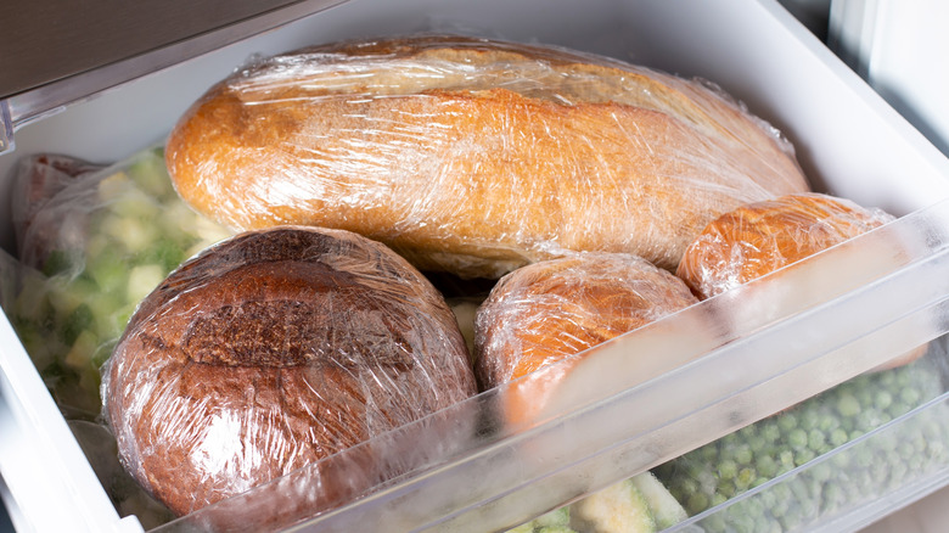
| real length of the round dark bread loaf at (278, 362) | 145 mm |
